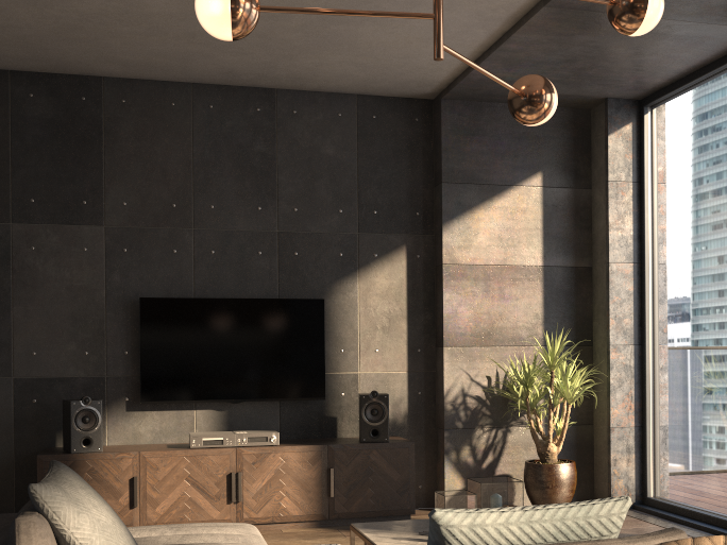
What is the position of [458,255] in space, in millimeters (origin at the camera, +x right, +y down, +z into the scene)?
(697, -122, 6870)

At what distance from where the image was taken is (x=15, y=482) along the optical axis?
20.6 ft

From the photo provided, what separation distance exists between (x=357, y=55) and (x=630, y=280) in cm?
253

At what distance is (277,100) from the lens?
6883 millimetres

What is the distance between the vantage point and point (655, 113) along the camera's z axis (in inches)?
267

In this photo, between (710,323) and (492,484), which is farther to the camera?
(710,323)

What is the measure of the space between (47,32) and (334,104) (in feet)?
6.66

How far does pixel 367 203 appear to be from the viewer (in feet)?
22.8

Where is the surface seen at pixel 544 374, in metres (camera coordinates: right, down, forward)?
(1.32, 0.74, 6.72)

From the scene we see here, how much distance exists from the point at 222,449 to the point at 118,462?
2.11ft

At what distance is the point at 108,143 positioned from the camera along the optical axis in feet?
21.7

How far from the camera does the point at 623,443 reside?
6668 millimetres

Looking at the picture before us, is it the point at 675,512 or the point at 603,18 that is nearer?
the point at 603,18

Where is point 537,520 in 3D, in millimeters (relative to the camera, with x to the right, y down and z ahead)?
(423, 603, 2227)

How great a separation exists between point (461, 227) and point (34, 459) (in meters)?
3.36

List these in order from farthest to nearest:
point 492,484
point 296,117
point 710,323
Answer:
point 296,117
point 710,323
point 492,484

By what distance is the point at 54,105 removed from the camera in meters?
6.55

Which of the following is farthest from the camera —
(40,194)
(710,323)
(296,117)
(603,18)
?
(296,117)

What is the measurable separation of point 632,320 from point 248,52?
326 centimetres

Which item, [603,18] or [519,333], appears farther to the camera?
[519,333]

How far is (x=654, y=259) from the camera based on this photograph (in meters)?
6.71

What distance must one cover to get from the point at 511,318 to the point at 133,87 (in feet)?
10.2

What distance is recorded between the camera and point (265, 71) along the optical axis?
650 centimetres
